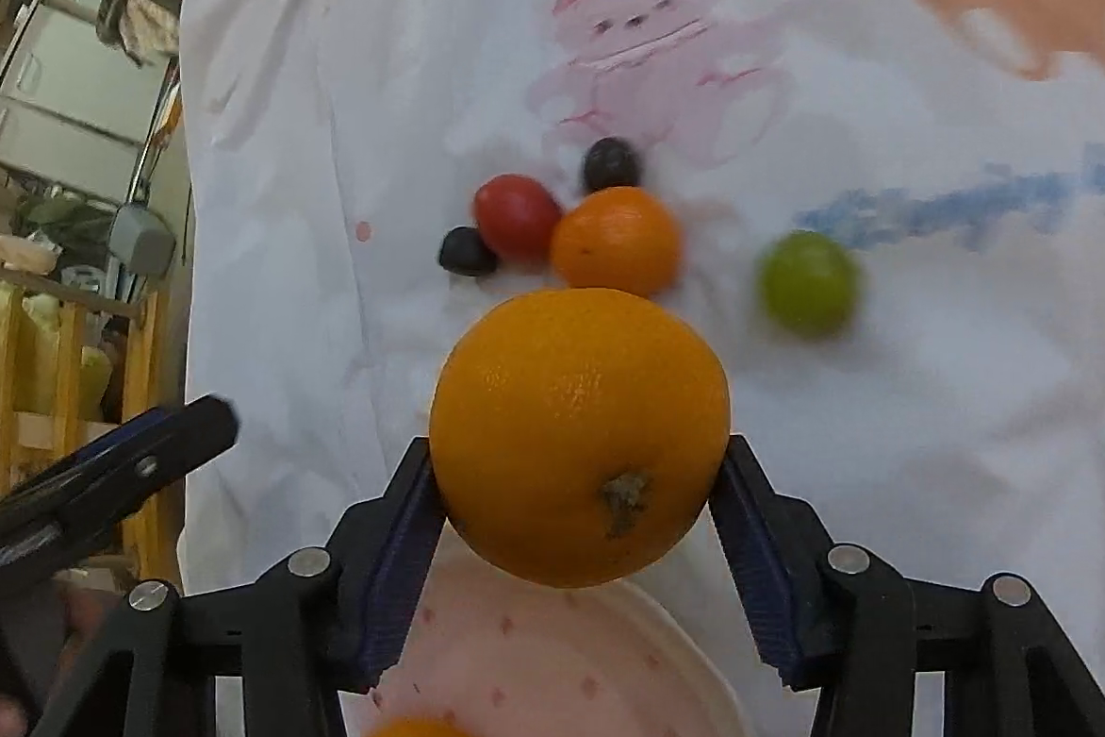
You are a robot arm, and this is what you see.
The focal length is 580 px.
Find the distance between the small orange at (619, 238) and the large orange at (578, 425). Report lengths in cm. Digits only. 10.1
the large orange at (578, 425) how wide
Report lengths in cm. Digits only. 5.3
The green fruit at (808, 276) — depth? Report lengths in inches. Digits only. 6.1
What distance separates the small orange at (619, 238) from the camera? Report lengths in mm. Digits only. 184
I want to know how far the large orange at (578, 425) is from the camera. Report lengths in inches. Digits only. 3.6
